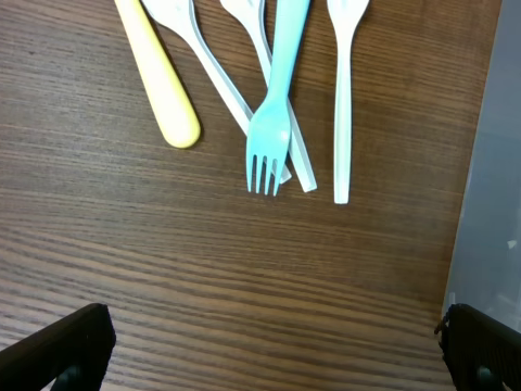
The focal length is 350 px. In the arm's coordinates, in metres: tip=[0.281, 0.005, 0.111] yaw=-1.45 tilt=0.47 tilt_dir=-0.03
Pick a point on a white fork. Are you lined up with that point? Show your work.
White fork: pixel (253, 20)
Where the gripper would land: (263, 251)
Error right in the picture ≈ -0.008 m
Error up in the picture ≈ 0.139 m
Picture right, in the arm's axes = (cos(yaw), sin(yaw)) = (cos(-1.45), sin(-1.45)) = (0.121, -0.993)
Picture up, in the arm's axes = (-sin(yaw), cos(yaw)) = (0.993, 0.121)
Move = error right * picture right + error up * picture up = -0.008 * (0.121, -0.993) + 0.139 * (0.993, 0.121) = (0.137, 0.025) m
Target = tip + move = (0.281, 0.005) + (0.137, 0.025) = (0.418, 0.030) m
Distance to move = sqrt(0.137^2 + 0.025^2) = 0.139 m
Lined up (within 0.02 m)? 0.139 >= 0.02, so no
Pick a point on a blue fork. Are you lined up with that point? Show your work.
Blue fork: pixel (270, 123)
Where the gripper would land: (263, 251)
Error right in the picture ≈ 0.002 m
Error up in the picture ≈ 0.076 m
Picture right, in the arm's axes = (cos(yaw), sin(yaw)) = (cos(-1.45), sin(-1.45)) = (0.121, -0.993)
Picture up, in the arm's axes = (-sin(yaw), cos(yaw)) = (0.993, 0.121)
Move = error right * picture right + error up * picture up = 0.002 * (0.121, -0.993) + 0.076 * (0.993, 0.121) = (0.076, 0.007) m
Target = tip + move = (0.281, 0.005) + (0.076, 0.007) = (0.357, 0.012) m
Distance to move = sqrt(0.076^2 + 0.007^2) = 0.076 m
Lined up (within 0.02 m)? 0.076 >= 0.02, so no
